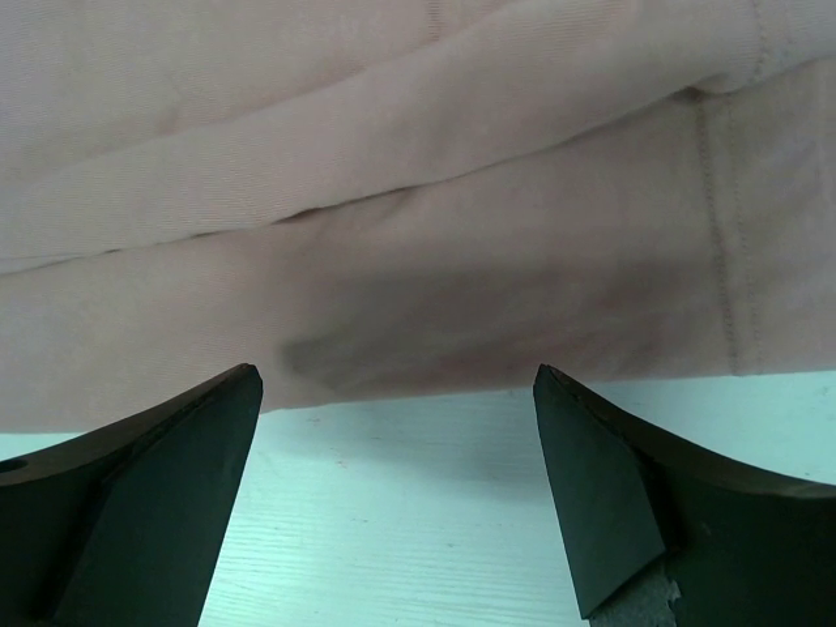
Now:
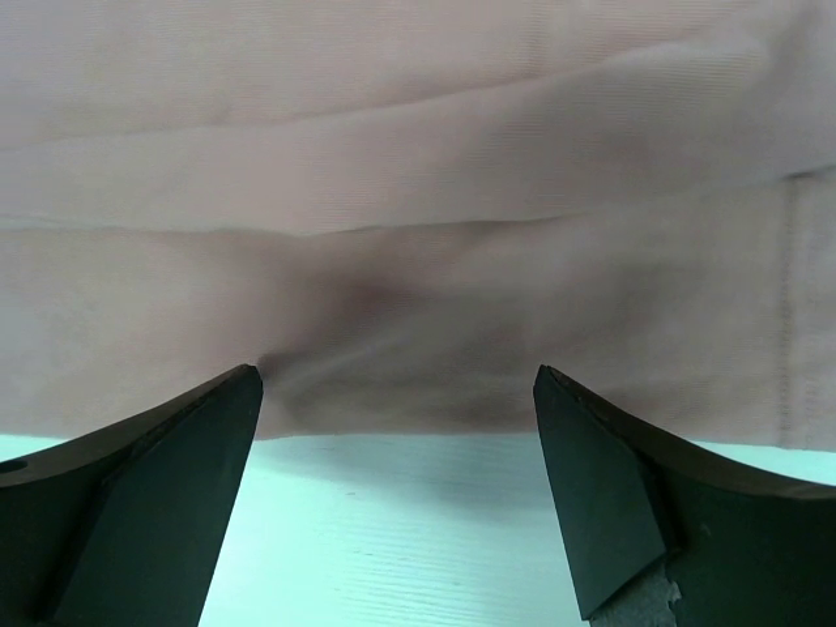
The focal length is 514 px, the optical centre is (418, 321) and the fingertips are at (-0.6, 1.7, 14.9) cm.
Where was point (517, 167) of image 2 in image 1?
[430, 131]
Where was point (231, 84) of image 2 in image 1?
[174, 90]
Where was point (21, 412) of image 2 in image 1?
[36, 409]
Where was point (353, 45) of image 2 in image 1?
[271, 38]
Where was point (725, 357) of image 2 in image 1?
[668, 290]
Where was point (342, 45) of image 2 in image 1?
[262, 40]
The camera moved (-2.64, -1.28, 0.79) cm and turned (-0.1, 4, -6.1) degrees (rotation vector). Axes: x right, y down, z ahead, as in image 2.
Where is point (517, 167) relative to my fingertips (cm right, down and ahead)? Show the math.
In image 1: (430, 131)
Lens distortion: small
Without the rotation = (430, 131) rotated by (0.1, -4, 6.1) degrees = (414, 131)
Parallax in x = 414 - 517 = -103 px
Pixels from centre = 414 - 418 = -4 px
Depth = (focal length * move right - pixels from centre * move ahead) / parallax = (514 * (-2.64) - (-4) * 0.79) / (-103) = (-1356.96 - (-3.16)) / (-103) = -1353.8 / (-103) = 13.1 cm
Right of the camera = (x - centre x) * depth / focal length = (517 - 418) * 13.1 / 514 = 2.5 cm
Down from the camera = (y - centre y) * depth / focal length = (167 - 321) * 13.1 / 514 = -3.9 cm
From the fingertips = (right, down, depth) - fingertips = (2.5, -3.9, 13.1) - (-0.6, 1.7, 14.9) = (3.1, -5.6, -1.8) cm
Between the fingers? no
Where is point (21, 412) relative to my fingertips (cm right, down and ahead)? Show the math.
In image 1: (36, 409)
Lens distortion: small
Without the rotation = (36, 409) rotated by (0.1, -4, 6.1) degrees = (-30, 368)
Parallax in x = -30 - 21 = -51 px
Pixels from centre = -30 - 418 = -448 px
Depth = (focal length * move right - pixels from centre * move ahead) / parallax = (514 * (-2.64) - (-448) * 0.79) / (-51) = (-1356.96 - (-353.92)) / (-51) = -1003.04 / (-51) = 19.7 cm
Right of the camera ~ -15.4 cm
Down from the camera ~ 3.6 cm
From the fingertips = (right, down, depth) - fingertips = (-15.4, 3.6, 19.7) - (-0.6, 1.7, 14.9) = (-14.8, 1.9, 4.8) cm
Between the fingers? no
